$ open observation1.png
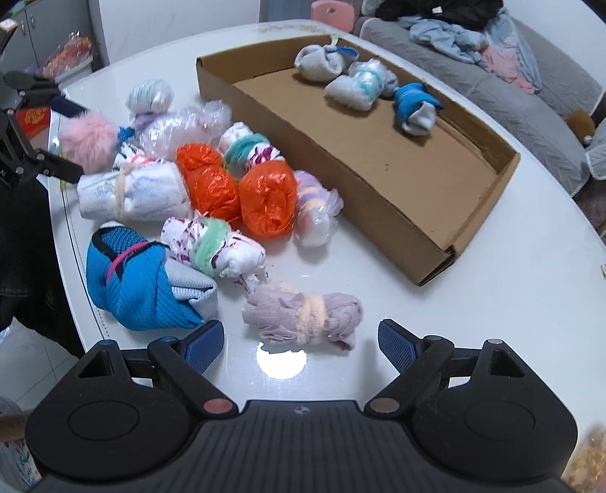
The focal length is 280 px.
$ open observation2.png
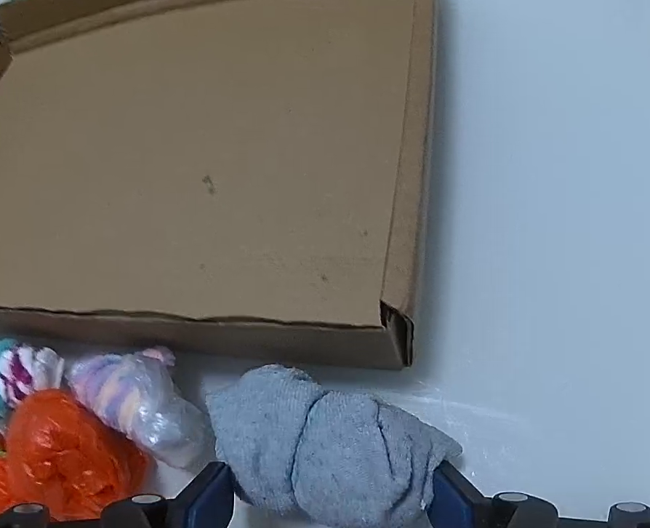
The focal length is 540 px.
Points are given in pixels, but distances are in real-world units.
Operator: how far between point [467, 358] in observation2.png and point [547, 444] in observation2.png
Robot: Roughly 0.039 m in a straight line.
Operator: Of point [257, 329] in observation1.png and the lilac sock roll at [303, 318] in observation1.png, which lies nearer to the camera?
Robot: The lilac sock roll at [303, 318] in observation1.png is closer to the camera.
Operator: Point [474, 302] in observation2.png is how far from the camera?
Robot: 0.180 m from the camera.
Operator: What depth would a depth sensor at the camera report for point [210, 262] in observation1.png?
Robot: Roughly 0.146 m.
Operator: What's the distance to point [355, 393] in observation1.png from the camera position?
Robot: It's roughly 0.139 m from the lens.
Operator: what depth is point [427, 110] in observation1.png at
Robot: Around 0.236 m.
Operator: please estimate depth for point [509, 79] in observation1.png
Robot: Approximately 0.771 m.
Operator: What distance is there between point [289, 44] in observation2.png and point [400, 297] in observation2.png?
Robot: 0.178 m or so.
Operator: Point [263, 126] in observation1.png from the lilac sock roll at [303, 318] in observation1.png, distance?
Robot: They're about 0.154 m apart.
